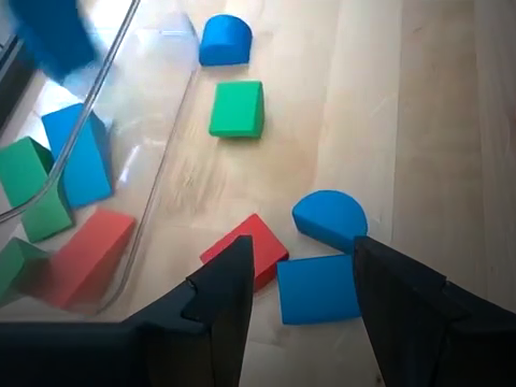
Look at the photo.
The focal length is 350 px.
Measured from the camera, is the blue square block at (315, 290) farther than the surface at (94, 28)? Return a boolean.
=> False
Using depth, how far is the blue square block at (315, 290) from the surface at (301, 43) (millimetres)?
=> About 184 millimetres apart.
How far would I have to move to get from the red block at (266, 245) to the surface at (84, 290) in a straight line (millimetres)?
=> That's roughly 104 millimetres.
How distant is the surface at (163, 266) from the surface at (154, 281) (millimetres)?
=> They're about 10 millimetres apart.
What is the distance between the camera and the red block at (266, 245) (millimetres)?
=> It's roughly 177 millimetres from the lens.
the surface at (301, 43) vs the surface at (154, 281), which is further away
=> Farther: the surface at (301, 43)
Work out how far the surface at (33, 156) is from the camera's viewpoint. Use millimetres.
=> Close to 231 millimetres.
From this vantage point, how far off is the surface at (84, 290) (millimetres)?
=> Depth: 193 millimetres.
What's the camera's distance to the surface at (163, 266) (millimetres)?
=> 207 millimetres, roughly.
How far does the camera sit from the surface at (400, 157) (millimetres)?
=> That's 205 millimetres.
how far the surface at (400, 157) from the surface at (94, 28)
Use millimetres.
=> Roughly 283 millimetres in a straight line.
